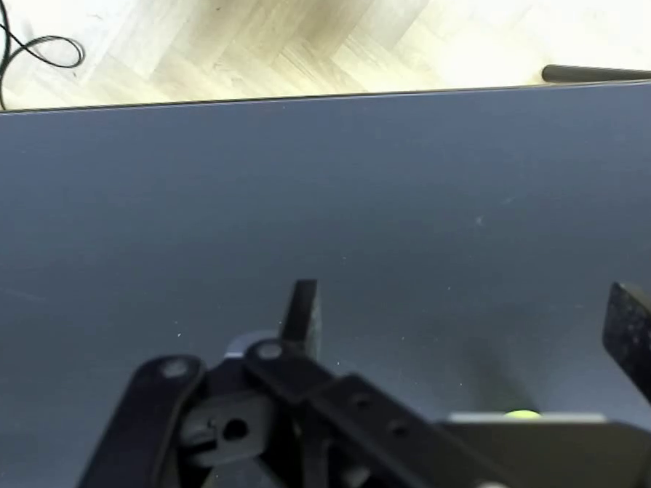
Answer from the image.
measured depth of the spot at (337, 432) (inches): 3.4
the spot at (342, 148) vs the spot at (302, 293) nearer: spot at (302, 293)
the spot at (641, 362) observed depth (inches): 5.3
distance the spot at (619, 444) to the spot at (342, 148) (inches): 15.7
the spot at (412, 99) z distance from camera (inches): 18.0
